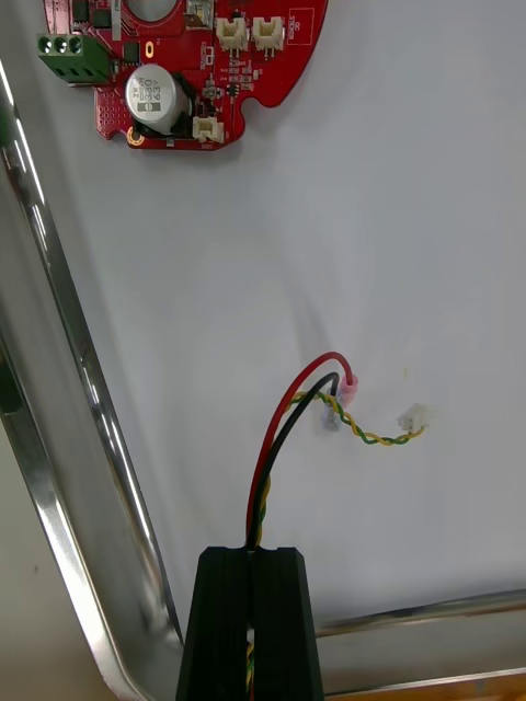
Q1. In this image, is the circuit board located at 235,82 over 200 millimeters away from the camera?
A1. no

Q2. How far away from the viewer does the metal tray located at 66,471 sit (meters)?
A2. About 0.155 meters.

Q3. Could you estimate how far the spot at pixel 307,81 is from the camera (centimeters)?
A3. I'd say 14.2 centimeters.

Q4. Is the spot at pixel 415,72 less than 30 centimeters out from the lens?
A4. yes

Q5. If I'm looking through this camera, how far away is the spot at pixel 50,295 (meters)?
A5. Somewhere near 0.157 meters.

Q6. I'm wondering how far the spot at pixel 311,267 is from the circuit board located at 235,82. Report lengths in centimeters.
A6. Approximately 6.4 centimeters.

